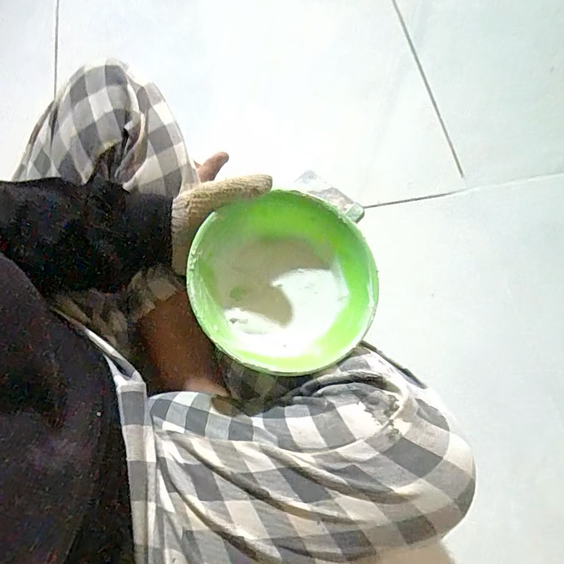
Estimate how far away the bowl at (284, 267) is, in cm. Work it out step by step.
Endpoints: (185, 282), (378, 282)
Actual size ≈ 18.1 cm
Size in the image = 378 − 185 = 193 px
Focal length ≈ 420 px
Distance from the camera = focal length × actual size ÷ size in the image = 420 × 18.1 ÷ 193 = 39.4 cm
